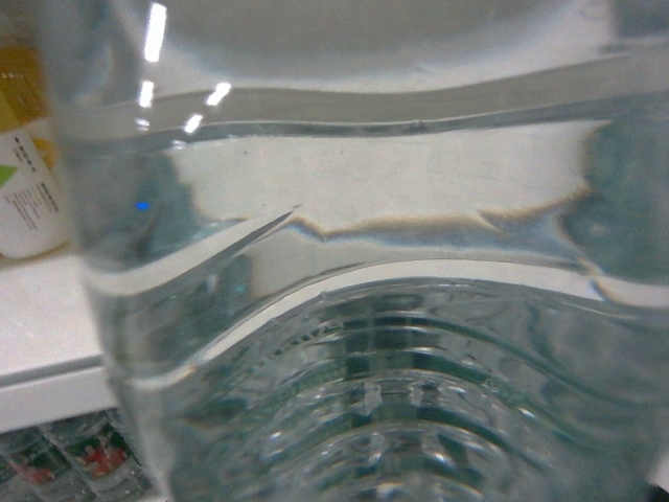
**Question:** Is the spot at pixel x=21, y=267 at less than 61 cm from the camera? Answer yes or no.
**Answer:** Yes

